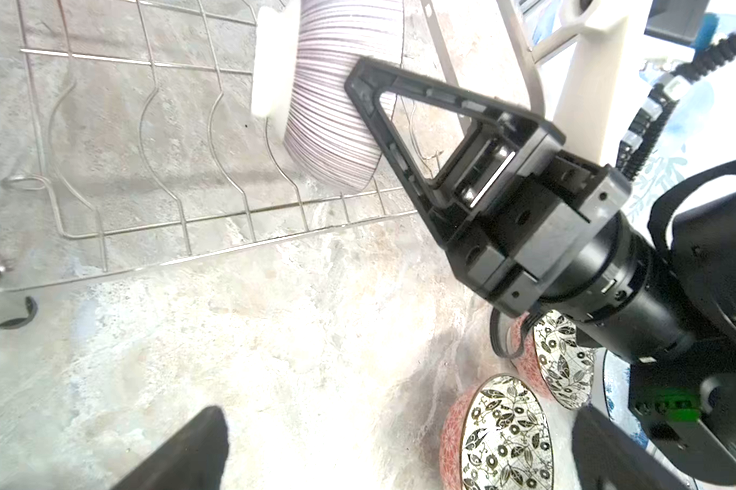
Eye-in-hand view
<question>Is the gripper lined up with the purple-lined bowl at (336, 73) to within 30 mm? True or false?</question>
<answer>false</answer>
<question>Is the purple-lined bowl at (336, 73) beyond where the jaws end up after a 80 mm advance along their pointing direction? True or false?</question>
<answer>true</answer>
